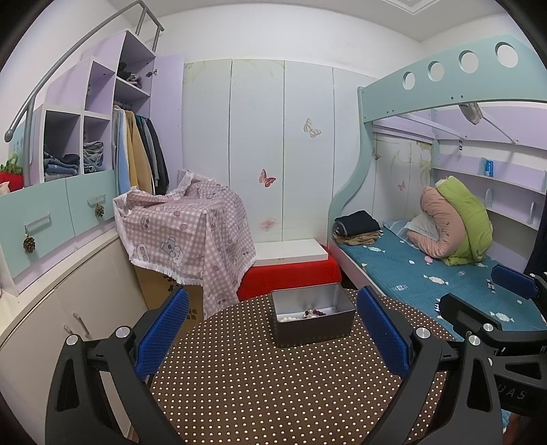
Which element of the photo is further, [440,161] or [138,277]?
[440,161]

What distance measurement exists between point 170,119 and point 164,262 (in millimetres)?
1059

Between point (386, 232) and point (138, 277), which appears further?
point (386, 232)

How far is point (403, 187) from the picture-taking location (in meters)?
1.693

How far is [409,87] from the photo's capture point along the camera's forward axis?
34.11 inches

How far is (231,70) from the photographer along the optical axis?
124.8cm

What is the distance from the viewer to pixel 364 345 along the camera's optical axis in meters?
0.324

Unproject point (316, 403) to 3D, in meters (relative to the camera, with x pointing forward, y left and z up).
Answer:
(0.224, -0.060, -0.250)

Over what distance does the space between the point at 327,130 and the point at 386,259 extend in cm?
104.5

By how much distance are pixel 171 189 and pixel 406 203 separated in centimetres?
204.7

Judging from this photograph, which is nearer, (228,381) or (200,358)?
(228,381)

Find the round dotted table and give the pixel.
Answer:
(266, 387)

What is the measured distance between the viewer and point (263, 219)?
64.83 inches

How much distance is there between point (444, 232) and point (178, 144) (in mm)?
1961

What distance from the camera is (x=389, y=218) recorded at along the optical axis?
1.776 meters

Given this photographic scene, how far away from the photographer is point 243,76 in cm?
127.9

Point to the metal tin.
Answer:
[312, 317]

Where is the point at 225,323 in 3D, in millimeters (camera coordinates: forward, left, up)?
(403, 103, -195)

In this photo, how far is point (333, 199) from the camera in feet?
5.427
